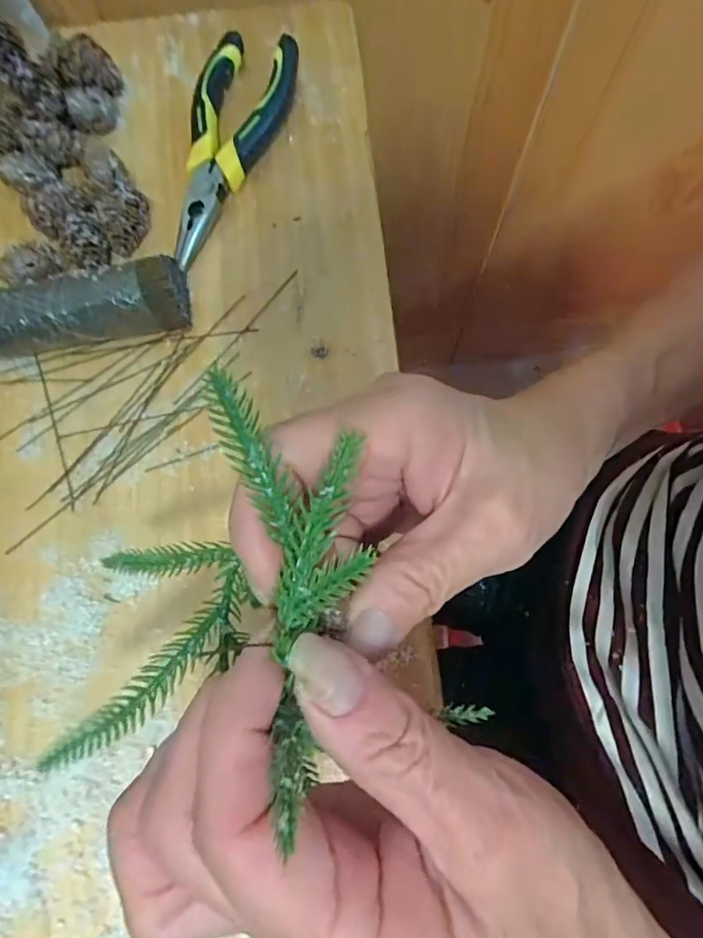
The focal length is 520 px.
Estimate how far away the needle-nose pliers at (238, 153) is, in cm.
29.4
